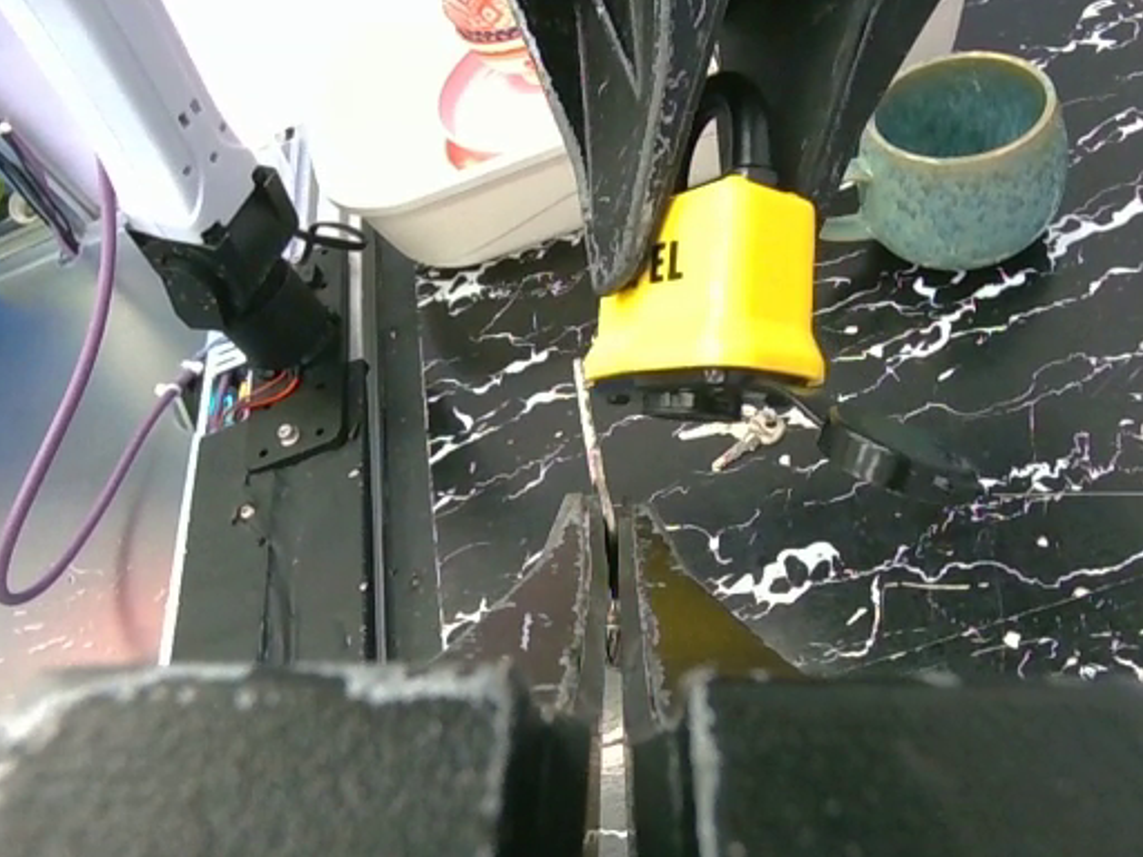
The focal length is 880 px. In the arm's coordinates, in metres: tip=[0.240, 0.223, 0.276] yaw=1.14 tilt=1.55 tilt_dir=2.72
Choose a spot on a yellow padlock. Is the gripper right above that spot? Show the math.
Yellow padlock: pixel (717, 313)
Where the gripper would land: (798, 838)
Error right in the picture ≈ 0.022 m (measured parallel to the ground, though from here the point appears left of the landing spot)
Error up in the picture ≈ 0.023 m
Picture right, in the arm's axes = (cos(yaw), sin(yaw)) = (cos(1.14), sin(1.14)) = (0.418, 0.909)
Picture up, in the arm's axes = (-sin(yaw), cos(yaw)) = (-0.909, 0.418)
Move = error right × picture right + error up × picture up = 0.022 × (0.418, 0.909) + 0.023 × (-0.909, 0.418) = (-0.012, 0.030) m
Target = tip + move = (0.240, 0.223) + (-0.012, 0.030) = (0.228, 0.253) m
Distance to move = √((-0.012)² + 0.030²) = 0.032 m
Lined up (within 0.02 m)? 0.032 ≥ 0.02, so no
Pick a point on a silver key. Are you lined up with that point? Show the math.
Silver key: pixel (766, 425)
Where the gripper would land: (798, 838)
Error right in the picture ≈ 0.008 m (measured parallel to the ground, though from here the point appears left of the landing spot)
Error up in the picture ≈ 0.202 m
Picture right, in the arm's axes = (cos(yaw), sin(yaw)) = (cos(1.14), sin(1.14)) = (0.418, 0.909)
Picture up, in the arm's axes = (-sin(yaw), cos(yaw)) = (-0.909, 0.418)
Move = error right × picture right + error up × picture up = 0.008 × (0.418, 0.909) + 0.202 × (-0.909, 0.418) = (-0.180, 0.092) m
Target = tip + move = (0.240, 0.223) + (-0.180, 0.092) = (0.060, 0.315) m
Distance to move = √((-0.180)² + 0.092²) = 0.202 m
Lined up (within 0.02 m)? 0.202 ≥ 0.02, so no
